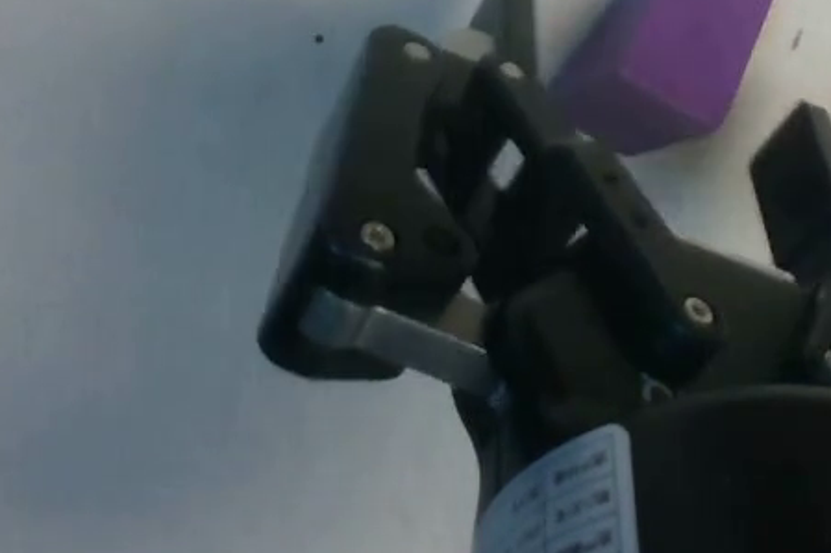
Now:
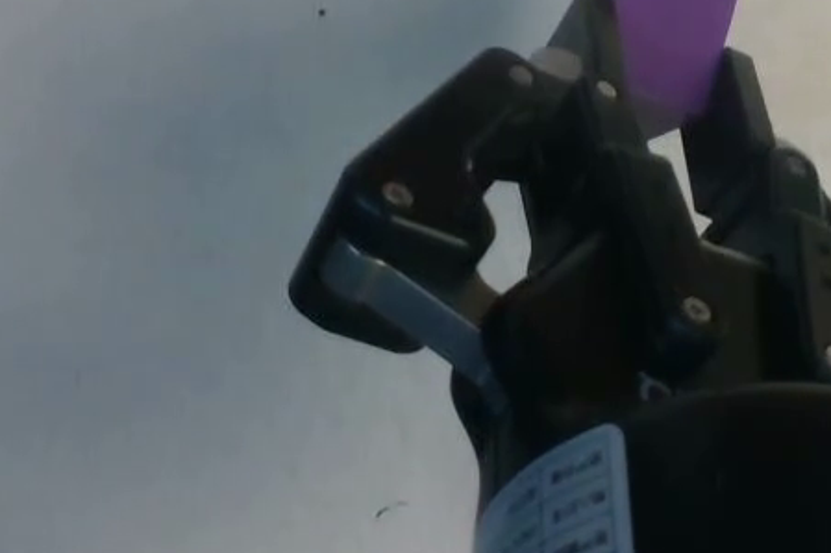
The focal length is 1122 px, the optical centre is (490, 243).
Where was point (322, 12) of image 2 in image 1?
[320, 37]
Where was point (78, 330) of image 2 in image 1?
[11, 405]
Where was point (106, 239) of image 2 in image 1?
[44, 301]
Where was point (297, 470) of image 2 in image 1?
out of view
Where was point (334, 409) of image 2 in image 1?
[321, 497]
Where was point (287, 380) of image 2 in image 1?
[266, 464]
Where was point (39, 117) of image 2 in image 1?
out of view
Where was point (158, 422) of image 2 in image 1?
[109, 509]
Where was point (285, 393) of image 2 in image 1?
[264, 478]
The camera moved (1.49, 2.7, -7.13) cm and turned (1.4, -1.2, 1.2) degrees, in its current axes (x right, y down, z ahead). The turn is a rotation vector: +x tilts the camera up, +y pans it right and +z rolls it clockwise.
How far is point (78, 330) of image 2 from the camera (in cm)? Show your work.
In image 1: (11, 405)
Lens distortion: small
Corrected for the turn = (11, 405) rotated by (-1.4, 1.2, -1.2) degrees = (40, 441)
Parallax in y = 441 - 330 = 111 px
Pixels from centre = 441 - 243 = 198 px
Depth = (focal length · move down - pixels from centre · move ahead) / parallax = (1122 · 2.7 - 198 · (-7.13)) / 111 = (3029.4 - (-1411.74)) / 111 = 4441.14 / 111 = 40.0 cm
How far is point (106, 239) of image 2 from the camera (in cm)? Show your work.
In image 1: (44, 301)
Lens distortion: small
Corrected for the turn = (44, 301) rotated by (-1.4, 1.2, -1.2) degrees = (72, 337)
Parallax in y = 337 - 239 = 98 px
Pixels from centre = 337 - 243 = 94 px
Depth = (focal length · move down - pixels from centre · move ahead) / parallax = (1122 · 2.7 - 94 · (-7.13)) / 98 = (3029.4 - (-670.22)) / 98 = 3699.62 / 98 = 37.8 cm
